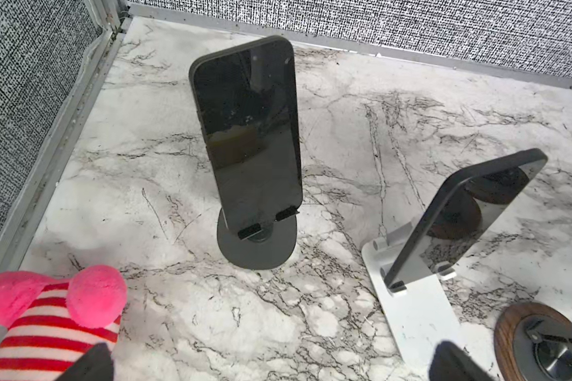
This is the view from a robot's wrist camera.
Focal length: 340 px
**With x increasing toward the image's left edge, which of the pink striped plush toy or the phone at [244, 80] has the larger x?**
the pink striped plush toy

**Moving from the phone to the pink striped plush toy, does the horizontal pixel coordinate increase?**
no

